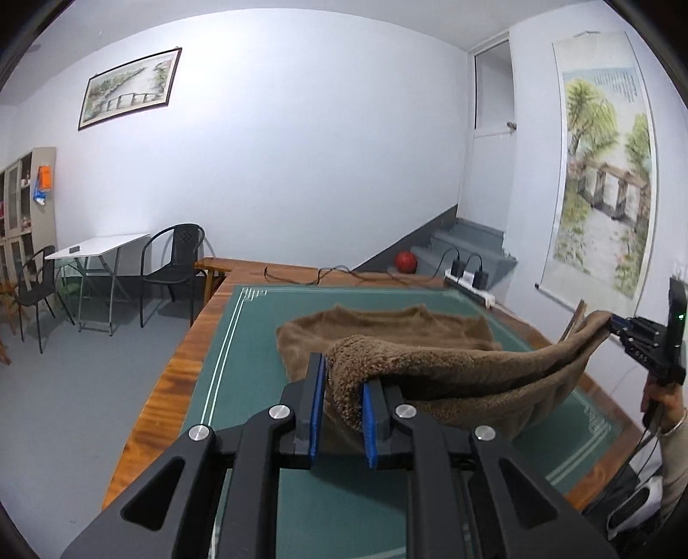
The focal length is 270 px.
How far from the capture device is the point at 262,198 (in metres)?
1.95

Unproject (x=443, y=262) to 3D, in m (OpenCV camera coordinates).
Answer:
(0.868, -0.254, 2.068)

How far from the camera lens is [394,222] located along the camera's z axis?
7.385 ft

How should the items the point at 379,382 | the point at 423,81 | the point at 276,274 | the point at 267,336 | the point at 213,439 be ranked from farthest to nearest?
the point at 423,81 → the point at 276,274 → the point at 267,336 → the point at 379,382 → the point at 213,439

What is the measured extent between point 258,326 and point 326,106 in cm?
197.9

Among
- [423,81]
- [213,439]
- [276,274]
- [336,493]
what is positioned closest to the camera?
[213,439]

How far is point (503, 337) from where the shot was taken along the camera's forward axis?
0.60m

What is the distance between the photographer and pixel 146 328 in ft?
5.44

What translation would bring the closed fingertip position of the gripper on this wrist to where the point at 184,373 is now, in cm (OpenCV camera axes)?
(-26.7, 10.5, 25.6)

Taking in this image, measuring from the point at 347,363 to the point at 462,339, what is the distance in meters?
0.49

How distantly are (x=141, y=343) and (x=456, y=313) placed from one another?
6.396 ft

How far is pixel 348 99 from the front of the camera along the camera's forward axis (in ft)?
5.74

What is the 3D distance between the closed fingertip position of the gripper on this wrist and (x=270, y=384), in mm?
304

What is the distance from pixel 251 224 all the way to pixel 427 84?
2055 millimetres

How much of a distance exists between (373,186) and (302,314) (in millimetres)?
1788

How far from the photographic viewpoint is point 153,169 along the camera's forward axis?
5.349 ft

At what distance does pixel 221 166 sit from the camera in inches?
70.03

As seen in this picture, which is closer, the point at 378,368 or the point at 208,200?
the point at 378,368

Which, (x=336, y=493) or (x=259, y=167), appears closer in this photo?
(x=336, y=493)

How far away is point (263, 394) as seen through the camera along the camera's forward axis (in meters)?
0.37

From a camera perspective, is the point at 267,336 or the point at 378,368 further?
the point at 267,336

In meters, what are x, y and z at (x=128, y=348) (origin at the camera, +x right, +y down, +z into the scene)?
(-1.494, 0.394, 1.403)

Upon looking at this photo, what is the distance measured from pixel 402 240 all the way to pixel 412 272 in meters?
0.31

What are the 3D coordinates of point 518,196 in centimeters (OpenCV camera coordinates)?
(129.8, -69.6, 148.9)

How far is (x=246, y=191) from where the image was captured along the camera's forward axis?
190.6 cm

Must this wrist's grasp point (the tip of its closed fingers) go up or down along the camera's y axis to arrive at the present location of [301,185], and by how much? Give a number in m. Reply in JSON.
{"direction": "up", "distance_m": 0.893}

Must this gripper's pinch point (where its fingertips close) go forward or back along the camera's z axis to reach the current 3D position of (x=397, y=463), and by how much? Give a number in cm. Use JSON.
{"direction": "back", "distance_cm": 6.6}
